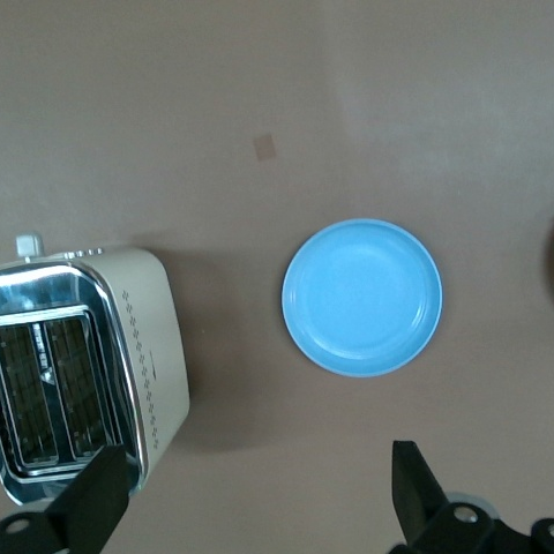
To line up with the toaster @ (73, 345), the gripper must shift left.
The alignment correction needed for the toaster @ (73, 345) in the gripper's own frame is 203 mm left and 24 mm down.
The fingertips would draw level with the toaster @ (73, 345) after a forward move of 269 mm.
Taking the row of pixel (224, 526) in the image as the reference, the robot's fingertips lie above it.
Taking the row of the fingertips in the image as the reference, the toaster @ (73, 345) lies above it.
